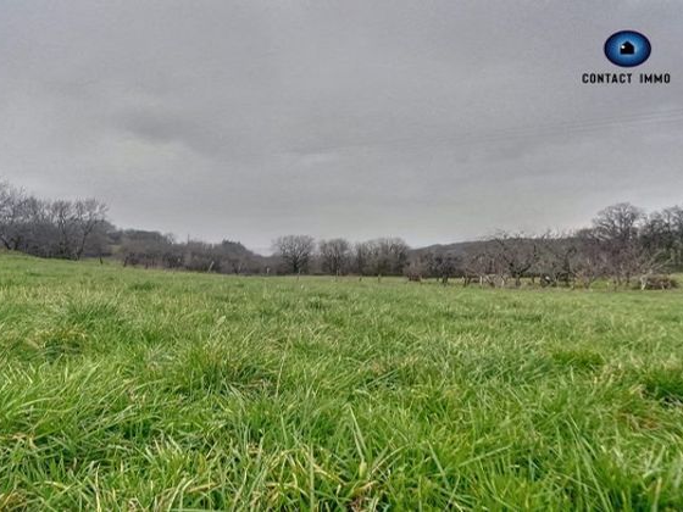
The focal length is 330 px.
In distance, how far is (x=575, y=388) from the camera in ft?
8.15

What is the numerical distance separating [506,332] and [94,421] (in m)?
4.88

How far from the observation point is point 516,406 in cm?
218

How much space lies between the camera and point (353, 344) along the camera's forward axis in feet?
12.0

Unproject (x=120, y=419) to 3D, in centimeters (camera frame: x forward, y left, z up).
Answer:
(164, 119, -88)

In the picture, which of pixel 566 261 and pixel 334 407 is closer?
pixel 334 407

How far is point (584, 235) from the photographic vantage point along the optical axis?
2304 inches

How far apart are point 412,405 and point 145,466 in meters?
1.53

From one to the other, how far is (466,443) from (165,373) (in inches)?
75.5

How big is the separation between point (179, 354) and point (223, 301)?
3.62 metres

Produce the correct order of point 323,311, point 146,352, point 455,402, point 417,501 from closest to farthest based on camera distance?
point 417,501 < point 455,402 < point 146,352 < point 323,311

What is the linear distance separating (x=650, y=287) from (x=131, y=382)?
5233 centimetres

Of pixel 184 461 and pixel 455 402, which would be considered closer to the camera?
pixel 184 461

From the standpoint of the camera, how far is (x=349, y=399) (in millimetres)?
2297

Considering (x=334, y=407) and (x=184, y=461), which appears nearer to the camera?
(x=184, y=461)

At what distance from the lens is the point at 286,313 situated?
523 cm

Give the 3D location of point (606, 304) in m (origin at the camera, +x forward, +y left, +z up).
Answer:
(12.22, -8.84, -1.65)

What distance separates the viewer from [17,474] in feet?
3.93

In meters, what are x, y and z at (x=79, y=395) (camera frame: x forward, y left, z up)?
(1.72, 1.48, -0.79)

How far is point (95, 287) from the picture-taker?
6.94 m

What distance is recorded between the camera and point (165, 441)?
5.13 ft

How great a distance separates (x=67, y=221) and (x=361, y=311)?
260 ft

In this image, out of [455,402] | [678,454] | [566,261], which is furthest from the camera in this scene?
[566,261]
